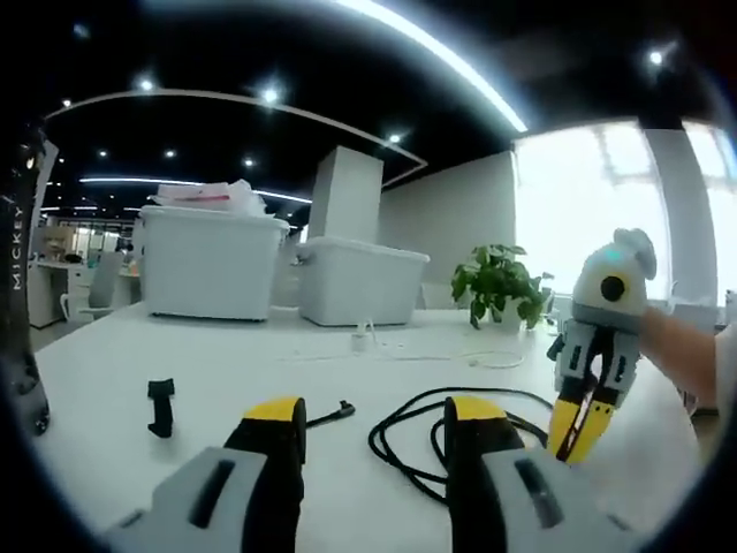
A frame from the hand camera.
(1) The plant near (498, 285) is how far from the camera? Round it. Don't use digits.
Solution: Thirty-one inches.
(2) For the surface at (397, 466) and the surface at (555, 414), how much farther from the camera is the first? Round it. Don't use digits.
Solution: One inch.
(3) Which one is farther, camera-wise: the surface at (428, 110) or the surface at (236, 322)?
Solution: The surface at (428, 110).
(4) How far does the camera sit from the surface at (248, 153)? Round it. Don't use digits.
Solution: One hundred thirty-two inches.
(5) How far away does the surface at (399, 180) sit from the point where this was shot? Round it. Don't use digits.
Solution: One hundred sixty-seven inches.
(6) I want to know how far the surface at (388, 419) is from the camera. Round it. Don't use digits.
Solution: Nine inches.
